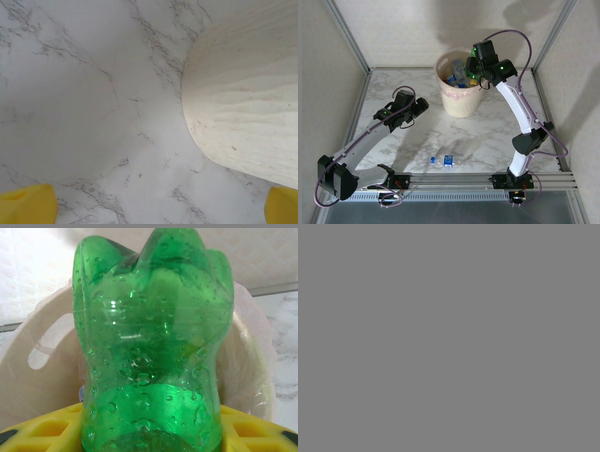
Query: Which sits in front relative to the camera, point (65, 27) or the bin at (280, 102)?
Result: The bin at (280, 102).
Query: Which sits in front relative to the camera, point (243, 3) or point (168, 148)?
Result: Point (168, 148).
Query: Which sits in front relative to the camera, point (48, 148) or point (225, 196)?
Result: Point (48, 148).
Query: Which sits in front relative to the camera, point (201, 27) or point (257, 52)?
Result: Point (257, 52).
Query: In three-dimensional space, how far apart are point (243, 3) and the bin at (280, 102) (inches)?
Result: 10.0 in.
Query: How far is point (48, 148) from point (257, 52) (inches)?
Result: 8.3 in.
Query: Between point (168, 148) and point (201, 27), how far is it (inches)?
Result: 6.7 in.
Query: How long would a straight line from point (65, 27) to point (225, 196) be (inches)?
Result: 12.1 in.
